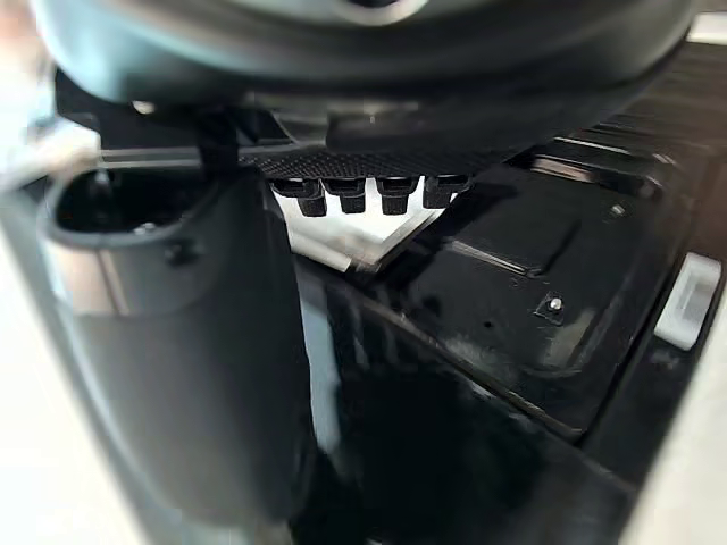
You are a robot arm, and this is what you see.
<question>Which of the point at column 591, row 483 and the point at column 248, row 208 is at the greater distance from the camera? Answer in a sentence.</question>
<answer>In terms of distance to the camera, between the point at column 591, row 483 and the point at column 248, row 208 the larger belongs to the point at column 591, row 483.</answer>
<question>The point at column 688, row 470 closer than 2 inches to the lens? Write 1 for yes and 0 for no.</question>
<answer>0</answer>
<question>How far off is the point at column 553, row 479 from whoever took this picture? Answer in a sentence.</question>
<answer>Relative to the camera, the point at column 553, row 479 sits at a depth of 3.8 inches.</answer>
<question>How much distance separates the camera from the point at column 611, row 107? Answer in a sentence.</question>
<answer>The point at column 611, row 107 lies at roughly 2.2 inches from the camera.</answer>
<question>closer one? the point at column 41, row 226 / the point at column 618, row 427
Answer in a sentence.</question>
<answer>Of the point at column 618, row 427 and the point at column 41, row 226, the one nearer the lens is the point at column 41, row 226.</answer>
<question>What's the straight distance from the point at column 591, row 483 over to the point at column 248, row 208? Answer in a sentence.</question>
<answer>From the point at column 591, row 483 to the point at column 248, row 208 it is 4.4 inches.</answer>
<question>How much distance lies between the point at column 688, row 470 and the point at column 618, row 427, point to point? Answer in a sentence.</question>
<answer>The direct distance between the point at column 688, row 470 and the point at column 618, row 427 works out to 0.8 inches.</answer>
